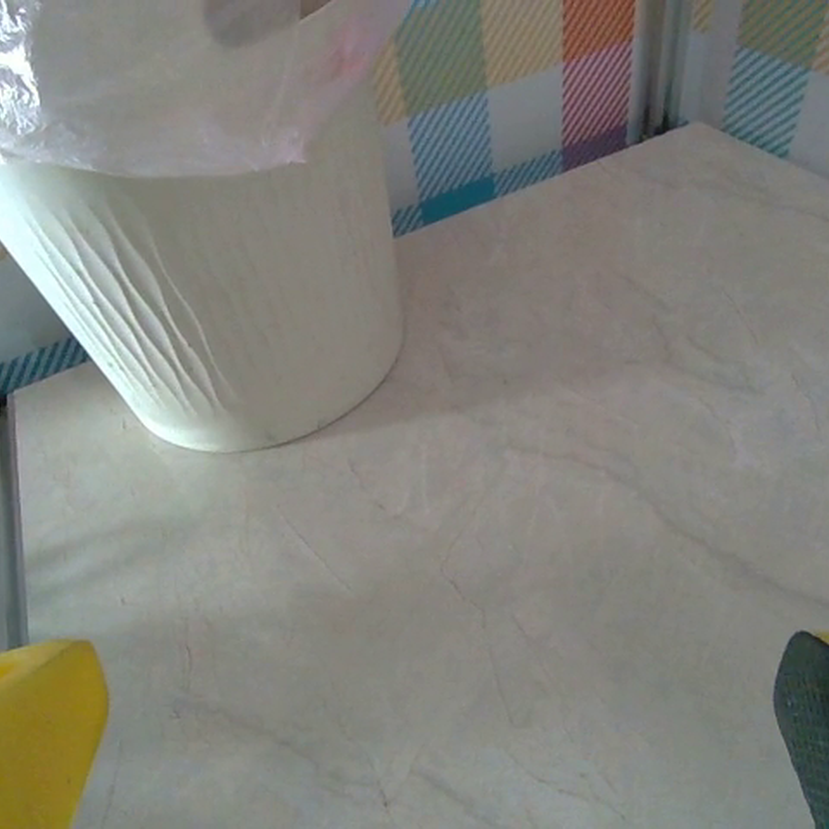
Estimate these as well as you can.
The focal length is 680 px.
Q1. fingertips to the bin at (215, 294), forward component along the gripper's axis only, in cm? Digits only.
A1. 29.0

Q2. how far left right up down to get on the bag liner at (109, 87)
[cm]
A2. left 12.5 and up 7.2

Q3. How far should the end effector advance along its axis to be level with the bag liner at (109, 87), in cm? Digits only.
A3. 21.8

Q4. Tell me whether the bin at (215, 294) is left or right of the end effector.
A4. left

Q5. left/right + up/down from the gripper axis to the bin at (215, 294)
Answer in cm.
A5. left 12.0 and down 3.0

